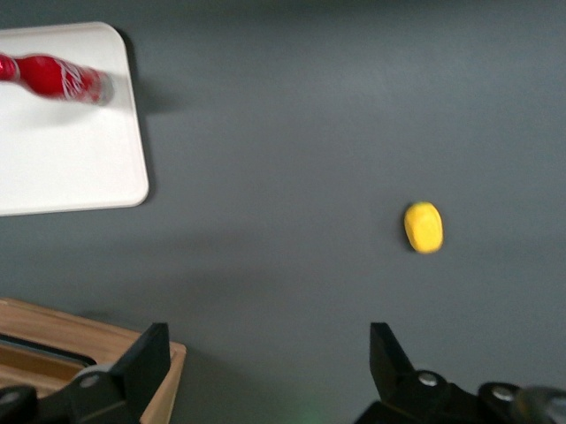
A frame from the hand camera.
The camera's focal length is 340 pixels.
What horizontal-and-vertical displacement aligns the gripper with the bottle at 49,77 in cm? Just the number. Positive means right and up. -26.2, 17.7
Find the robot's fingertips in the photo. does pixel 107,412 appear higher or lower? Lower.
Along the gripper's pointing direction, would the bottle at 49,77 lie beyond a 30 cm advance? No.
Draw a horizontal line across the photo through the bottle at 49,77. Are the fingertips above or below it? Below.
